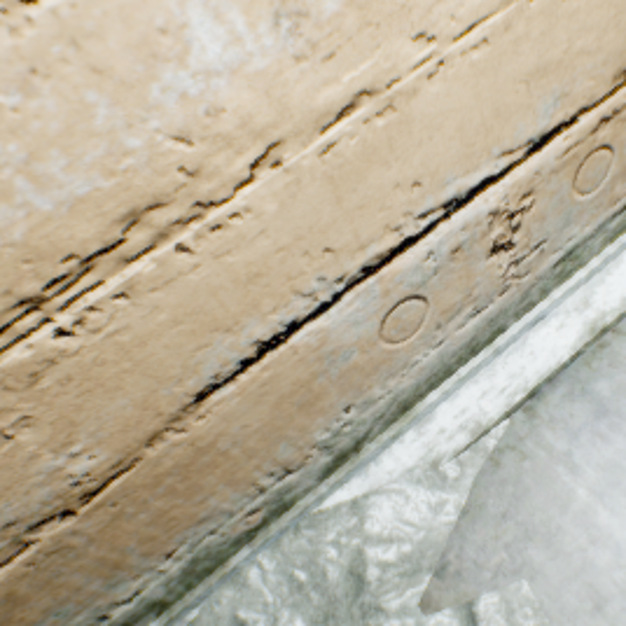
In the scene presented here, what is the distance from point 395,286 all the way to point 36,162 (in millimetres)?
647

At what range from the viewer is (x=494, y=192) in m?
1.35

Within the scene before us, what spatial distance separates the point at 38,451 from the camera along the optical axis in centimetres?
116

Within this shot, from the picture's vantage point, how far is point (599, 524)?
152 cm

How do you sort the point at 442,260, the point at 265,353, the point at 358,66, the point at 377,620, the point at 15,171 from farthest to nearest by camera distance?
the point at 377,620, the point at 442,260, the point at 265,353, the point at 358,66, the point at 15,171

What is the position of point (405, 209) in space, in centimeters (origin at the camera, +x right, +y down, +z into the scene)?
(16, -17, 125)

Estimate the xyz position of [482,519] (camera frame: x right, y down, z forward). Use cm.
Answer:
(39, 47, 162)

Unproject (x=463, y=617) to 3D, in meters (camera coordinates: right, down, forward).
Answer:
(0.32, 0.64, 1.50)

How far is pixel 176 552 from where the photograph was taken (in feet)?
4.88

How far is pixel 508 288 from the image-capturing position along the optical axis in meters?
1.57

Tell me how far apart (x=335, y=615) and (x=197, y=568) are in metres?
0.30

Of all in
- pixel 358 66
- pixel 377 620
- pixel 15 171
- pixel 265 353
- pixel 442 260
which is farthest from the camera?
pixel 377 620

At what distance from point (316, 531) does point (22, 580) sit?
568 millimetres

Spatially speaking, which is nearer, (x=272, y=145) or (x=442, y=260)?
(x=272, y=145)

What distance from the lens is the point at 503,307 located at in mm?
1607

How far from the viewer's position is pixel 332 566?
5.25 feet

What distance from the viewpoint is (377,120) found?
1112 millimetres

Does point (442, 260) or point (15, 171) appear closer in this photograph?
point (15, 171)

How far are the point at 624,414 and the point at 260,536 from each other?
86 centimetres

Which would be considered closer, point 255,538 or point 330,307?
point 330,307

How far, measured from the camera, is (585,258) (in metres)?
1.68

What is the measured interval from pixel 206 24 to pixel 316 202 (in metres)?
0.31

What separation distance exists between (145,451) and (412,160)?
63cm
